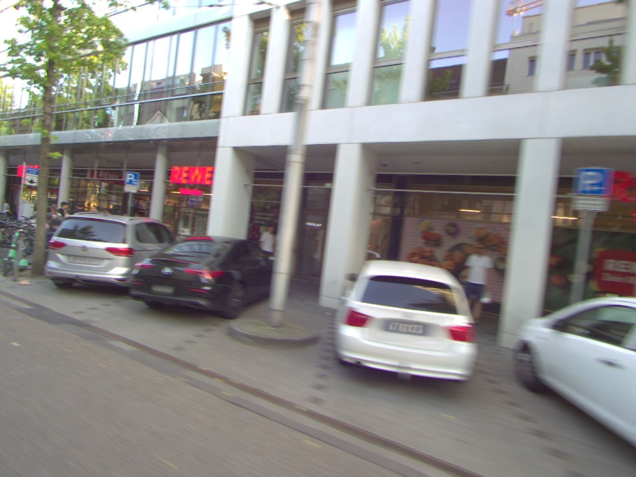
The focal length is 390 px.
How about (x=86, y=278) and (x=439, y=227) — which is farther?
(x=439, y=227)

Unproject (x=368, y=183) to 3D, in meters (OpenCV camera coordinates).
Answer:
(1.24, -1.30, 9.63)

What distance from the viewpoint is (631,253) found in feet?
30.4

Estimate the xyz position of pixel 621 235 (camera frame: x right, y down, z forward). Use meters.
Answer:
(7.33, -0.07, 9.37)

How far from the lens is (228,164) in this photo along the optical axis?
1128cm

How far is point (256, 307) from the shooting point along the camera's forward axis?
867 cm

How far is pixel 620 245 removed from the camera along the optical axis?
9.37m

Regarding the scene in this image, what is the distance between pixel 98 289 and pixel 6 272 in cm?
222

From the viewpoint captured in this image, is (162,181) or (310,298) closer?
(310,298)

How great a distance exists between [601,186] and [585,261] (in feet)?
14.0

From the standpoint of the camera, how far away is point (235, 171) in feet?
37.5

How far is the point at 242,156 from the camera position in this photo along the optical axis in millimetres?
11634

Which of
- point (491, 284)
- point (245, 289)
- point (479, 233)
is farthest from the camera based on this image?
point (479, 233)

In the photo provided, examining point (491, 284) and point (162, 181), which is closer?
point (491, 284)

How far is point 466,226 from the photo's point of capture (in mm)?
11262

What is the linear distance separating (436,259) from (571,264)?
3.42 metres

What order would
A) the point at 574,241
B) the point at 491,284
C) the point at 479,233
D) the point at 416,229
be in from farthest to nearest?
the point at 416,229, the point at 479,233, the point at 574,241, the point at 491,284

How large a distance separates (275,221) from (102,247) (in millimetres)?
7575

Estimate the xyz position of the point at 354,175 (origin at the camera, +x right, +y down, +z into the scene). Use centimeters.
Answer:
(84, -139, 911)

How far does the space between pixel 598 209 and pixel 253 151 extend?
27.6 feet

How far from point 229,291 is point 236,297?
48cm

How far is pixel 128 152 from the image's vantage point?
15.5m

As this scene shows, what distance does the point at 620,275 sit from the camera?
368 inches
